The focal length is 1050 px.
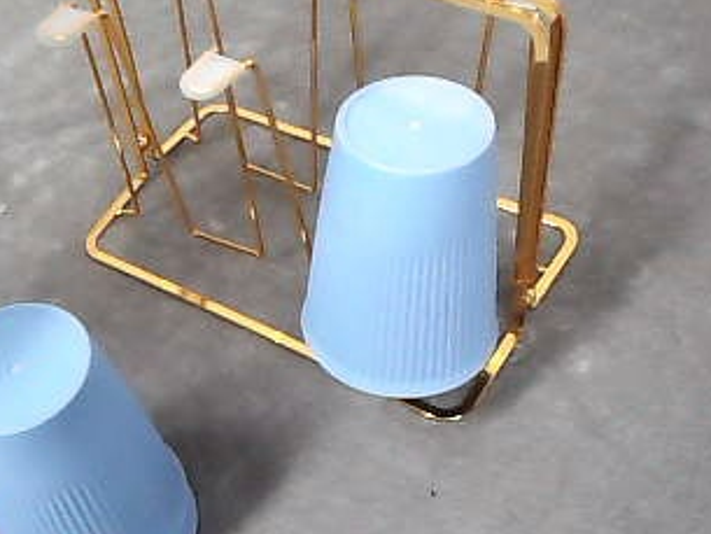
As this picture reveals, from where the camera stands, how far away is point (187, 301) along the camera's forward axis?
1.729 feet

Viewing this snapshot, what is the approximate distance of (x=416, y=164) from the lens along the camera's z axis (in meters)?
0.37

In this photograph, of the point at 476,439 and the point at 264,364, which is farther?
the point at 264,364

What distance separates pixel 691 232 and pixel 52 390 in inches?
12.71

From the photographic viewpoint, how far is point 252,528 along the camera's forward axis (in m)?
0.44

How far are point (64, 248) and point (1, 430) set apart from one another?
234 millimetres

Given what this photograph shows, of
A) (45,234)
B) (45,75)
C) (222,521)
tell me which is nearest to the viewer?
(222,521)

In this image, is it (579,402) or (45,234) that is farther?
(45,234)

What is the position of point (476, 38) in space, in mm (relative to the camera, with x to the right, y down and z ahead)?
(68, -131, 636)

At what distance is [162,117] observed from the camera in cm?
62.1

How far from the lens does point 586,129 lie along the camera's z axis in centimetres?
57.9

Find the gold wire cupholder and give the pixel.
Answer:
[213, 75]

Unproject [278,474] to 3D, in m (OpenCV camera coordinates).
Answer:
(-0.033, 0.092, 0.458)

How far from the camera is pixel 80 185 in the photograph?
1.932ft

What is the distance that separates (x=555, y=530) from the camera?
43.3 cm

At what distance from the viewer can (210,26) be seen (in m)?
0.67

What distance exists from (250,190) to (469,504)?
18.9 cm

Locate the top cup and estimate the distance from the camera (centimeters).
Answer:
(399, 236), 38.3 centimeters

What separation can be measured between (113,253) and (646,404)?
0.28 metres
